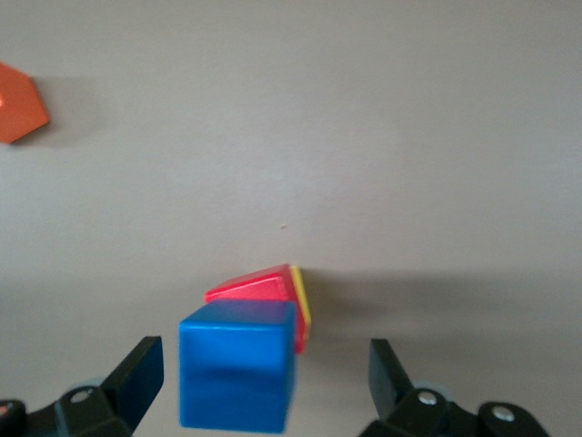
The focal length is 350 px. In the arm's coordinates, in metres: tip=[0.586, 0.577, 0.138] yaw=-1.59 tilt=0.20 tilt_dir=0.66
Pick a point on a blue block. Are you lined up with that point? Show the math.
Blue block: at (237, 355)
Going straight down, the gripper lands at: (270, 348)
Error right in the image ≈ -0.009 m
Error up in the image ≈ 0.004 m
Image right, in the arm's axes = (cos(yaw), sin(yaw)) = (cos(-1.59), sin(-1.59)) = (-0.019, -1.000)
Image up, in the arm's axes = (-sin(yaw), cos(yaw)) = (1.000, -0.019)
Move = error right × image right + error up × image up = -0.009 × (-0.019, -1.000) + 0.004 × (1.000, -0.019) = (0.004, 0.009) m
New position = tip + move = (0.586, 0.577) + (0.004, 0.009) = (0.590, 0.586) m
Distance to move = √(0.004² + 0.009²) = 0.010 m
Lined up (within 0.02 m)? 0.010 < 0.02, so yes
